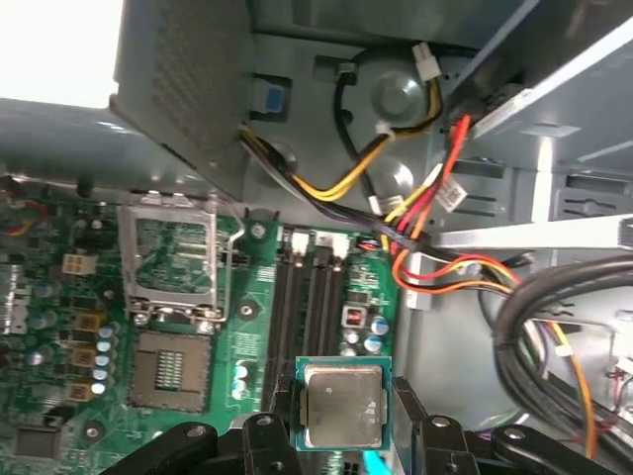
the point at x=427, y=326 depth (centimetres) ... 23.1
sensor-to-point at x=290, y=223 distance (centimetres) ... 22.3
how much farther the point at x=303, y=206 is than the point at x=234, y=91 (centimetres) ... 4.7
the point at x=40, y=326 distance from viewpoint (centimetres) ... 20.6
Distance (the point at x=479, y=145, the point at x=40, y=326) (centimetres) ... 24.5
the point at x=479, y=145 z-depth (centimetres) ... 19.0
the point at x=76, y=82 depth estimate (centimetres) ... 7.2
